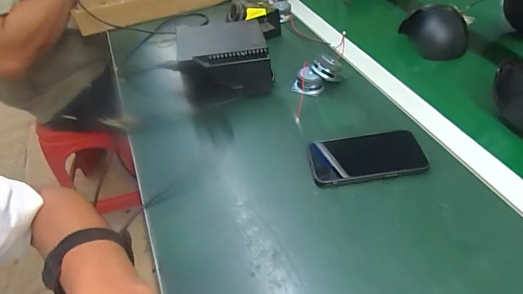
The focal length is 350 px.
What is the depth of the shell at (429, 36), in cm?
62.8
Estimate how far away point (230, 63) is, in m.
0.527
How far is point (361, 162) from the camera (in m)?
0.456
